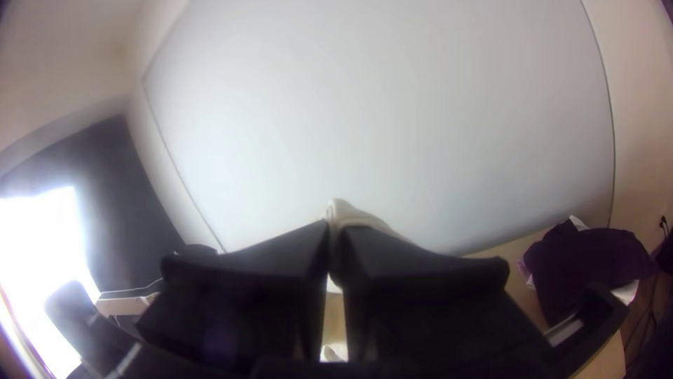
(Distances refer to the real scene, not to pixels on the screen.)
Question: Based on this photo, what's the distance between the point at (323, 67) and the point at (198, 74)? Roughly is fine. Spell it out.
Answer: Twenty-three inches

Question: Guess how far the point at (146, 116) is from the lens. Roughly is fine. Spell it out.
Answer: Forty-five inches

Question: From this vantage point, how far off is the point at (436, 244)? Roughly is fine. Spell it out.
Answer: Twenty-eight inches

